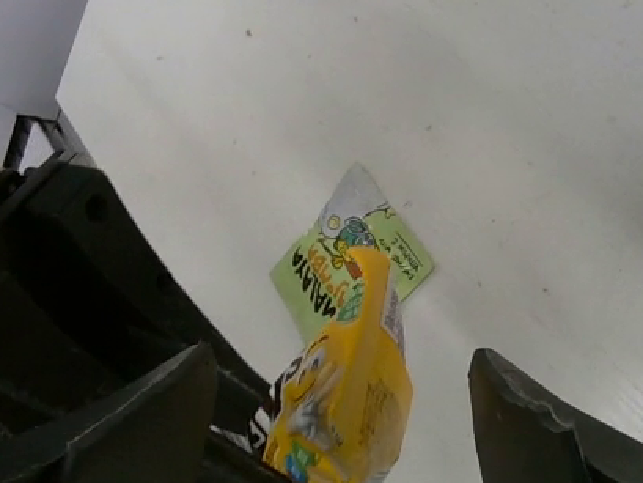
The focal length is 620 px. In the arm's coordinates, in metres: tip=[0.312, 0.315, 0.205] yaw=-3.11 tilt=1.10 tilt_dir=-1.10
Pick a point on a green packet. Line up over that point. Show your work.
Green packet: pixel (316, 274)
Going straight down, the gripper lands at: (397, 358)
Error right in the picture ≈ -0.183 m
Error up in the picture ≈ 0.043 m
Picture right, in the arm's axes = (cos(yaw), sin(yaw)) = (cos(-3.11), sin(-3.11)) = (-1.000, -0.032)
Picture up, in the arm's axes = (-sin(yaw), cos(yaw)) = (0.032, -1.000)
Move = error right * picture right + error up * picture up = -0.183 * (-1.000, -0.032) + 0.043 * (0.032, -1.000) = (0.184, -0.037) m
New position = tip + move = (0.312, 0.315) + (0.184, -0.037) = (0.496, 0.278) m
Length of the move = sqrt(0.184^2 + (-0.037)^2) = 0.188 m
Lined up to begin with (within 0.02 m)? 0.188 >= 0.02, so no
